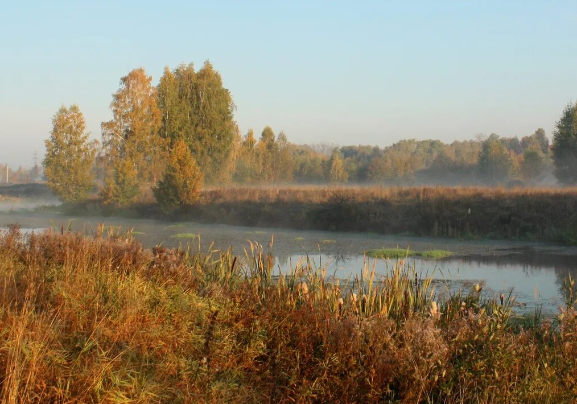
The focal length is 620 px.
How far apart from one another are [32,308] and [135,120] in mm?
40944

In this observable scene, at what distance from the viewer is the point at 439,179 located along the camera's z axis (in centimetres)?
7627

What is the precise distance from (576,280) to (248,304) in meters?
9.40

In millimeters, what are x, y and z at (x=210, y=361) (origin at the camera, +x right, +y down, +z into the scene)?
(-632, 1298, 4989)

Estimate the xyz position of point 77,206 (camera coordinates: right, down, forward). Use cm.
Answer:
(-1414, 28, 4090)

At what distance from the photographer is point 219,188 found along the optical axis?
1510 inches

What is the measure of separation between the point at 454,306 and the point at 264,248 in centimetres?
1174

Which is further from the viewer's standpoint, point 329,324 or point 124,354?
point 329,324

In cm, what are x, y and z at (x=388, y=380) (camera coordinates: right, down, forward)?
(80, 144, 500)

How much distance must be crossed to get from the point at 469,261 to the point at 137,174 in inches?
1284

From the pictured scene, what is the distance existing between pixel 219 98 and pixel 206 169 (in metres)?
6.07

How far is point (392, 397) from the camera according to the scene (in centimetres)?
485

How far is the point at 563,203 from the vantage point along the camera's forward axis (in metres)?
25.6

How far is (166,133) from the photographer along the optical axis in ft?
158

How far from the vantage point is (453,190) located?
29.8 metres

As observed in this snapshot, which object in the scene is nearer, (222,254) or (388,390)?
(388,390)

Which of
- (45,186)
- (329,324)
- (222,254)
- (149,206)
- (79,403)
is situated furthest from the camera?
(45,186)

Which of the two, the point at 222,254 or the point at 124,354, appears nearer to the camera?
the point at 124,354

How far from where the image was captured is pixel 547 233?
23666 millimetres

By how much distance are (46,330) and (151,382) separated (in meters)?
0.91

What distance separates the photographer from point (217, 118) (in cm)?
5095

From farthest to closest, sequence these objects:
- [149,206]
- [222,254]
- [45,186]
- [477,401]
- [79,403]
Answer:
1. [45,186]
2. [149,206]
3. [222,254]
4. [477,401]
5. [79,403]

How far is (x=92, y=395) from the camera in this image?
3.87m
